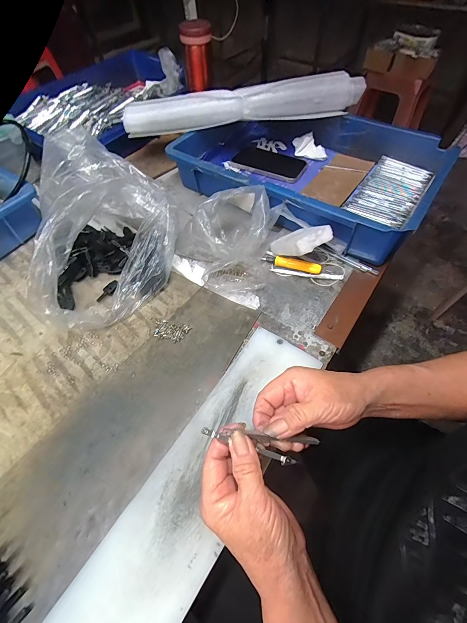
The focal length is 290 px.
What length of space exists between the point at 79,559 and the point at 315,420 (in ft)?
0.815

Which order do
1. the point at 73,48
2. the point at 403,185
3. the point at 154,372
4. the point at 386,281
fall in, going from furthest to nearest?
the point at 73,48
the point at 386,281
the point at 403,185
the point at 154,372

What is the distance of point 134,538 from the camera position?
0.269 metres

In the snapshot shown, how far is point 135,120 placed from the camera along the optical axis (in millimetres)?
515

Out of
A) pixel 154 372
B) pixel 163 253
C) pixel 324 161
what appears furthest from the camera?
pixel 324 161

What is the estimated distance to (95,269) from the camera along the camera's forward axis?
1.487 ft

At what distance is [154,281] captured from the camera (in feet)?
1.388

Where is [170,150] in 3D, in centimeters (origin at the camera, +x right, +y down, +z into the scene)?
(-11.0, -27.9, 51.2)

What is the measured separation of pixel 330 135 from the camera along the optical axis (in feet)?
1.901

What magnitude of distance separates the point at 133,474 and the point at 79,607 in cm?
10.1

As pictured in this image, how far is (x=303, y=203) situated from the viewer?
16.73 inches

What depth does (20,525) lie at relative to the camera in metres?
0.285

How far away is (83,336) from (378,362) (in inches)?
37.18

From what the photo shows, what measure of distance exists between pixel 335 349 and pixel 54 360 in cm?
36.0

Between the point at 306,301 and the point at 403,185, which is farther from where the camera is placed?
the point at 403,185

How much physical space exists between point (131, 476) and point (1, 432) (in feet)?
0.532

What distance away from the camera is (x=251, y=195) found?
440mm

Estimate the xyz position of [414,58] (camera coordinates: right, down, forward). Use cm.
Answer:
(69.0, -96.4, 112.3)

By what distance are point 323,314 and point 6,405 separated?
0.411 meters

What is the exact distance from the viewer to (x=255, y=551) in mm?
204

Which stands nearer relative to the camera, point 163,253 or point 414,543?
point 414,543

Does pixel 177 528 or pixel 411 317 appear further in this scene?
pixel 411 317

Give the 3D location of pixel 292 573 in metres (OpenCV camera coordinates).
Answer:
(0.041, 0.181, 0.204)
